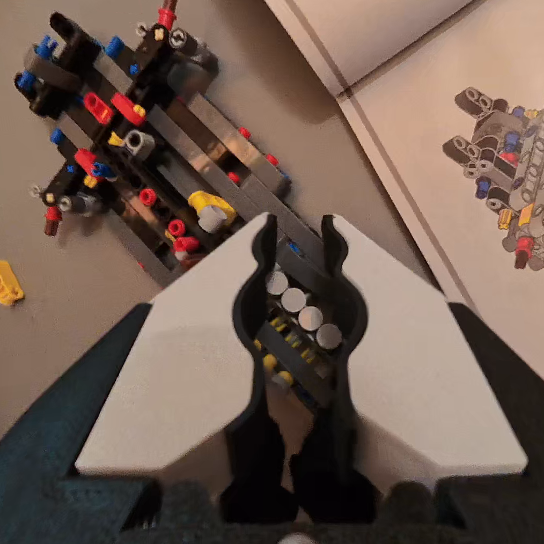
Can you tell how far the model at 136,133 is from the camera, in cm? roughly 17.0 centimeters
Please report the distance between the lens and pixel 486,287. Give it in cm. roughly 15.0 centimeters
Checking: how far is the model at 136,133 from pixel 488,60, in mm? roughly 132 millimeters
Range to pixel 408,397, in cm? roughly 7.3 centimeters
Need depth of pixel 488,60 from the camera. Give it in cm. roughly 14.4 centimeters
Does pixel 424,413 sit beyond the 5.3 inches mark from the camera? nope
